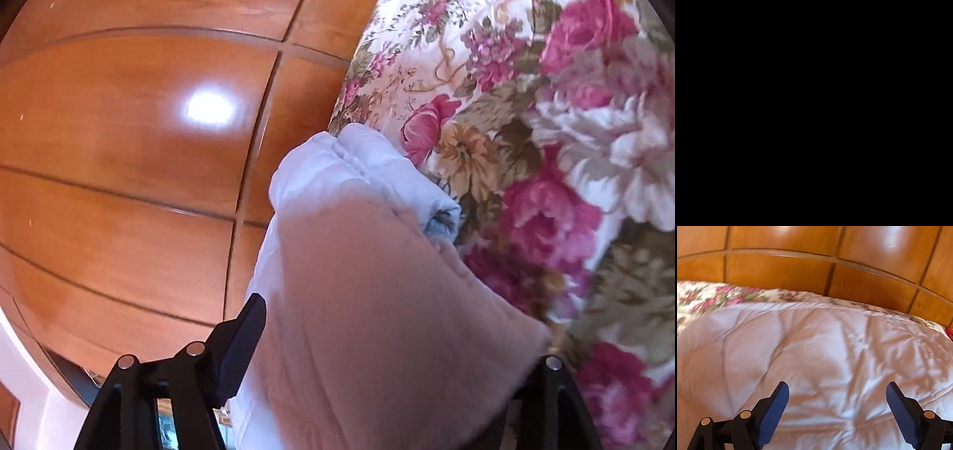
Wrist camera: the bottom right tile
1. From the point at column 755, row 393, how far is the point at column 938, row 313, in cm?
84.9 cm
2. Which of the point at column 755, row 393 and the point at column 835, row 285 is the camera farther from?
the point at column 835, row 285
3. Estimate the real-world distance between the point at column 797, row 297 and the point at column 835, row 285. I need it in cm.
15.9 cm
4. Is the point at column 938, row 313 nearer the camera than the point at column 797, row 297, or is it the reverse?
the point at column 797, row 297
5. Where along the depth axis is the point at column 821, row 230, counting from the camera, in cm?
40.0 cm
